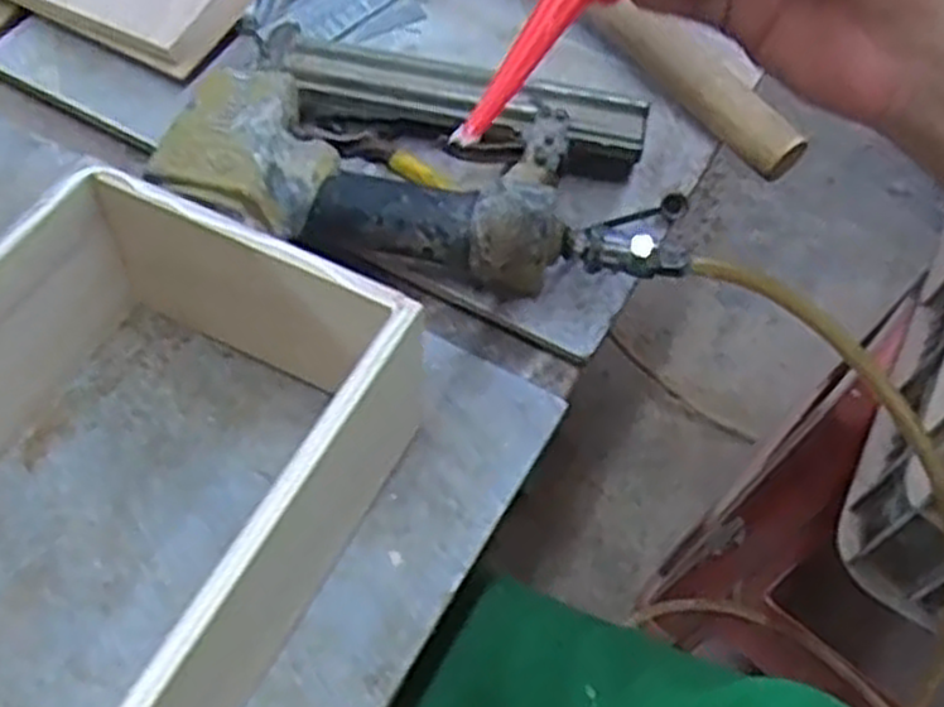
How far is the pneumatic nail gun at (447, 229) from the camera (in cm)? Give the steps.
Endpoints: (155, 147), (690, 264)
Real size ≈ 28.2 cm
Size in pixels = √((690 - 155)² + (264 - 147)²) = 548 px
Focal length ≈ 970 px
Distance from the camera = focal length · real size / size in pixels = 970 · 28.2 / 548 = 49.9 cm
